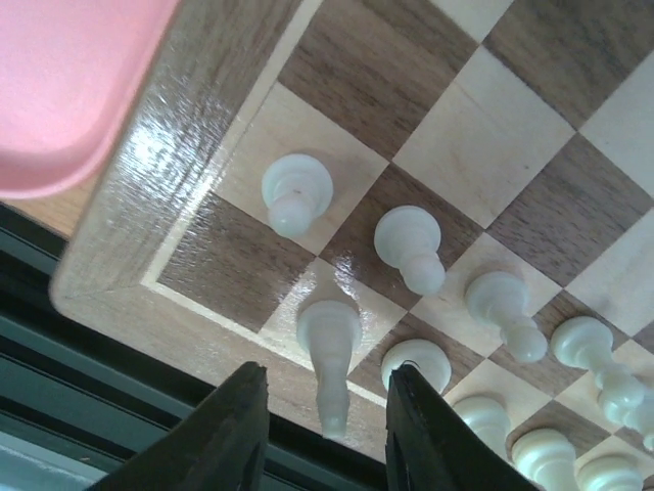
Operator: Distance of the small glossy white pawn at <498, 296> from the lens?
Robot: 10.1 centimetres
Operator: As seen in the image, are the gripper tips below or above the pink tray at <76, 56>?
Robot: below
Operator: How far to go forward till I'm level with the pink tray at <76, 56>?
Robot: 3.9 centimetres
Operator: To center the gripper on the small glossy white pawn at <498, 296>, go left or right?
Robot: right
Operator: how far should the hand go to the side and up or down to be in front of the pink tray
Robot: left by 6.5 centimetres / up by 7.1 centimetres
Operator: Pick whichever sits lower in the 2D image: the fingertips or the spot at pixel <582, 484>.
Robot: the spot at pixel <582, 484>
